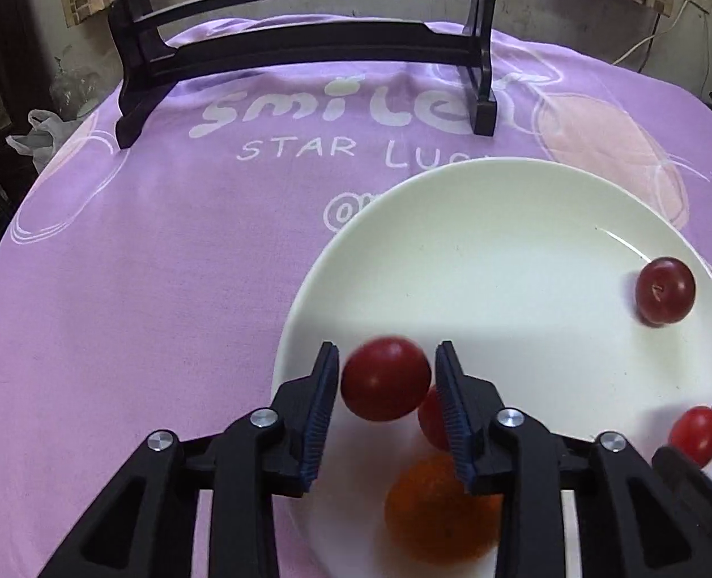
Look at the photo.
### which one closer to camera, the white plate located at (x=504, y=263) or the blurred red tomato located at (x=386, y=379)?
It looks like the blurred red tomato is nearer.

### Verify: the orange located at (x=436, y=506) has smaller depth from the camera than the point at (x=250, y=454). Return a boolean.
False

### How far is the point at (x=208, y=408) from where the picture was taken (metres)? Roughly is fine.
Close to 0.15 metres.

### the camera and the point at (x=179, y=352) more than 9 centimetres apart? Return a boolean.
True

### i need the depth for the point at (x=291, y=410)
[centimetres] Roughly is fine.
Close to 9 centimetres.

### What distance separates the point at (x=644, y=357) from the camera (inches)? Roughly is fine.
6 inches or so.

